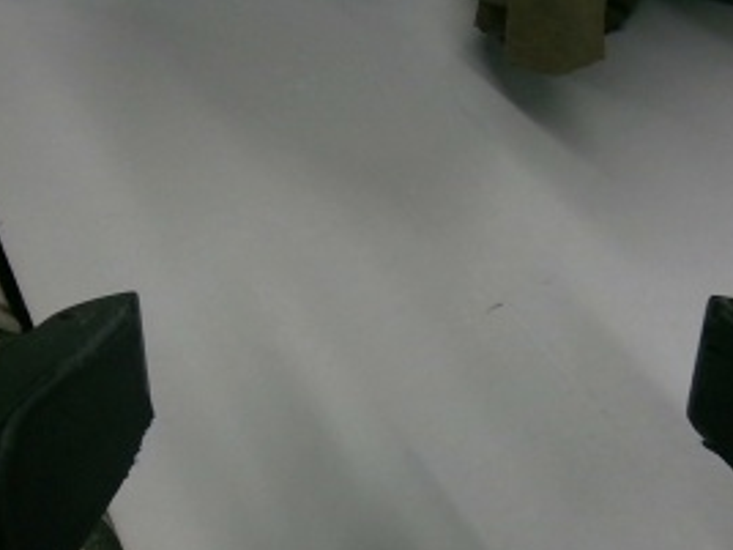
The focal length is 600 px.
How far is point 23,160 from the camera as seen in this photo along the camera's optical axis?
0.22 m

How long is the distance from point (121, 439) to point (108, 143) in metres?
0.17

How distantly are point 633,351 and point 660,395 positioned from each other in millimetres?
14

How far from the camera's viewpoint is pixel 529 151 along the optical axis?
0.700ft

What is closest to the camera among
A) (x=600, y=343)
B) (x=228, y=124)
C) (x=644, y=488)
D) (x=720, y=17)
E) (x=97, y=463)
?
(x=97, y=463)

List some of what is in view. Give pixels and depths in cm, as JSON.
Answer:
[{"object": "cloth", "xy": [548, 9], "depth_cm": 19.2}]

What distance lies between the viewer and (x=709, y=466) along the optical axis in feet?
0.50

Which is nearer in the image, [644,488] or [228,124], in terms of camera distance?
[644,488]

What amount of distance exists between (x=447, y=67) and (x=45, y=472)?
215 millimetres

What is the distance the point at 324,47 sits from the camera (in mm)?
249

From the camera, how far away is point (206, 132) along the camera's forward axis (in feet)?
0.74

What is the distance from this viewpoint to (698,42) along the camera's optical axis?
241mm

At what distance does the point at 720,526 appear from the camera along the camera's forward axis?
14.5 centimetres

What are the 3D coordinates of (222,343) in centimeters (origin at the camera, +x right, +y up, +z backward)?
(-4.3, -2.0, -17.8)

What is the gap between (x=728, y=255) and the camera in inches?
7.34

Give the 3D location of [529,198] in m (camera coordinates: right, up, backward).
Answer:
(0.055, 0.026, -0.202)

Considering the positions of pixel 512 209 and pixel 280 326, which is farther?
pixel 512 209

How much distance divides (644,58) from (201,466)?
222 millimetres
